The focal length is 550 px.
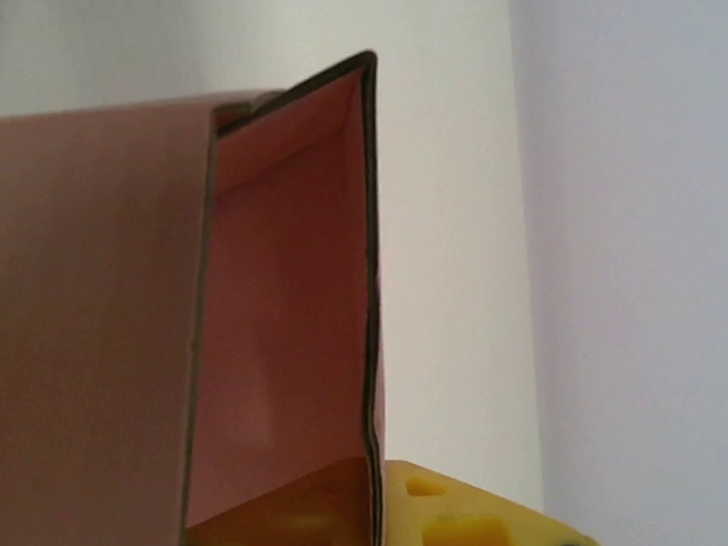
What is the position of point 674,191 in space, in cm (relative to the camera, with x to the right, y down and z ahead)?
(27.4, -7.2, 48.2)

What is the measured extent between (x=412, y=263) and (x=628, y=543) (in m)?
0.489

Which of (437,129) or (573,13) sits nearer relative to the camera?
(437,129)

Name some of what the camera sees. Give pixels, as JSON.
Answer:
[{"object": "paper box", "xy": [287, 317]}]

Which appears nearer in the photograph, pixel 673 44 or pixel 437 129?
pixel 437 129

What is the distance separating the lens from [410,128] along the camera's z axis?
0.317 metres

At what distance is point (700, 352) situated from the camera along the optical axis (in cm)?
50.8

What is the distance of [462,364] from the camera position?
393 mm

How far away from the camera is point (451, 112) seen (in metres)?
0.369

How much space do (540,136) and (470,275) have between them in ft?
0.662

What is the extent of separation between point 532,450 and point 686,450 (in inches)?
5.88

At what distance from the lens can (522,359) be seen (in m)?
0.522

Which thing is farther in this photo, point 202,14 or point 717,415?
point 717,415

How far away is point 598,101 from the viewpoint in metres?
0.494

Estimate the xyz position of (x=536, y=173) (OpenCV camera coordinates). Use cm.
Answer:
(16.7, -9.7, 53.3)

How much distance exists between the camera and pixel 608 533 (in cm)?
61.0

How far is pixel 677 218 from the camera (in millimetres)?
487

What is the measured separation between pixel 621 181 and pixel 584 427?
0.266m
